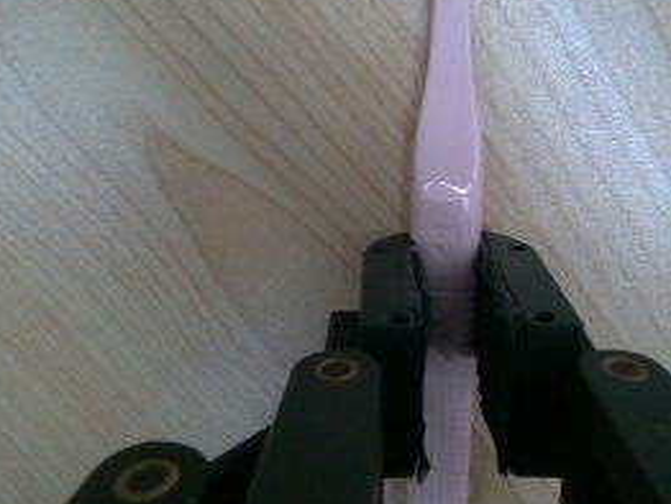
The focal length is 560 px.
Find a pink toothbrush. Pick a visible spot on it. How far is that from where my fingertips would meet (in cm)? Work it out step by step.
Where the fingertips would meet: at (440, 280), depth ≈ 11.2 cm
Pink toothbrush: at (449, 134), depth ≈ 10.1 cm
Forward = object depth - fingertip depth = 10.1 - 11.2 = -1.1 cm
Right of the fingertips ≈ 0.1 cm
Down from the fingertips ≈ -2.7 cm
Straight-line distance = sqrt(forward^2 + right^2 + down^2) = sqrt((-1.1)^2 + 0.1^2 + (-2.7)^2) = 2.9 cm
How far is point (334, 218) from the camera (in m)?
0.109
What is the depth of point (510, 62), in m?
0.100
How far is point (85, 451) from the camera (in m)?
0.124
